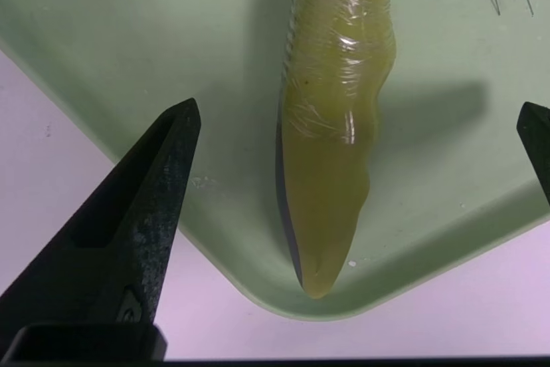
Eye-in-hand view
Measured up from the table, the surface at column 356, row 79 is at 30 millimeters.
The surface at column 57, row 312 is 87 millimeters above the table.
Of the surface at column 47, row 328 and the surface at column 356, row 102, the surface at column 356, row 102 is lower.
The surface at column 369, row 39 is 30 millimeters above the table.
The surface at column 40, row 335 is 91 millimeters above the table.
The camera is 133 millimeters above the table.
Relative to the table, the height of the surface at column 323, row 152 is 29 millimeters.
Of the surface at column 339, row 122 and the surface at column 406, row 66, the surface at column 339, row 122 is higher.
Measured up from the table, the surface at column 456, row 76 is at 0 millimeters.
